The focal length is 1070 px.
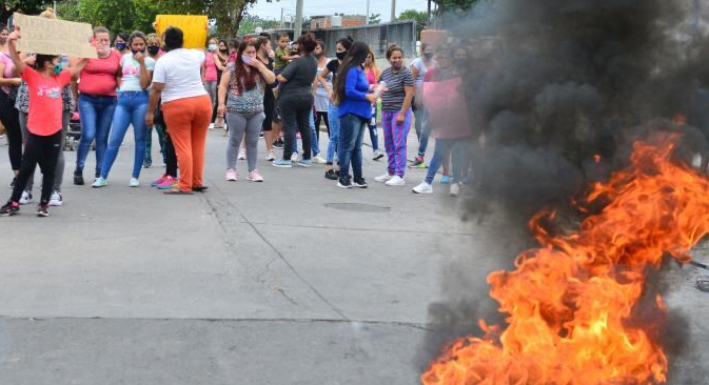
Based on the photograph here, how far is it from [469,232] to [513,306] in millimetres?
1089

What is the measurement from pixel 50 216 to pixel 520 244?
6.15 meters

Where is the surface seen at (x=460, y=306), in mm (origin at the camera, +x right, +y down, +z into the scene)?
(475, 512, 4821)

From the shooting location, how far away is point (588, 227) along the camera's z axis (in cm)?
447

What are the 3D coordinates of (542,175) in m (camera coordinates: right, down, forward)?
(0.78, -0.07, 4.53)

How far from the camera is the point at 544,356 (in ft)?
13.7

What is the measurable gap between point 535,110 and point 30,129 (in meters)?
6.11

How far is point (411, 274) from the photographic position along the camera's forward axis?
26.0 ft

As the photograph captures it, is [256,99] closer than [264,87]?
Yes

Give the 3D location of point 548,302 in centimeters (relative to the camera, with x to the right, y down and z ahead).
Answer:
(77, 44, 432)

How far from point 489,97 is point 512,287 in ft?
2.91

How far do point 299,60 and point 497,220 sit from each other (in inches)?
393

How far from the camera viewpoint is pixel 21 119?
10.1 metres

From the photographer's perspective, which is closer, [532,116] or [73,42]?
[532,116]

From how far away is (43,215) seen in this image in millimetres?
9658

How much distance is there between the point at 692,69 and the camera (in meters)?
4.85

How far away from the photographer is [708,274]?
8.85 metres

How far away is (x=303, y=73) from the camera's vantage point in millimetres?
14704

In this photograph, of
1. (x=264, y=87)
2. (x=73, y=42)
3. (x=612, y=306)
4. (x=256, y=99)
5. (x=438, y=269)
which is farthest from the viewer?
(x=264, y=87)

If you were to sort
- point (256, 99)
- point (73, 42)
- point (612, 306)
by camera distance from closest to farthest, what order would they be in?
point (612, 306)
point (73, 42)
point (256, 99)

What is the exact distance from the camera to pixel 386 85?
13.7m

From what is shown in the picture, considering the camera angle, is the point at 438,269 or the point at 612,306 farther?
the point at 438,269

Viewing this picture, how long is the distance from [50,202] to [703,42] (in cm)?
681
